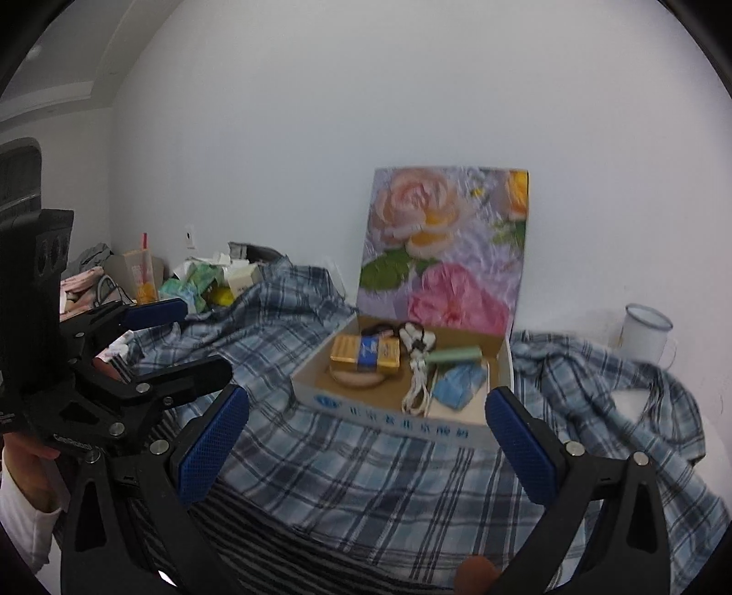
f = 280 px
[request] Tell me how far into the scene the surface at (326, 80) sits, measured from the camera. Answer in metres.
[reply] 0.513 metres.
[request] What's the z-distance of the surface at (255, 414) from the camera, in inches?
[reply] 11.2 inches.
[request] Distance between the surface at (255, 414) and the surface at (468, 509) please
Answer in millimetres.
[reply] 239 millimetres.
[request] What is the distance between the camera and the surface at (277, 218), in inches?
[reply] 28.2 inches.
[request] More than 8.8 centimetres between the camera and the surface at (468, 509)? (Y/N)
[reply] Y.
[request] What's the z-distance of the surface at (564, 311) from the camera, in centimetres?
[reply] 45.3 centimetres.
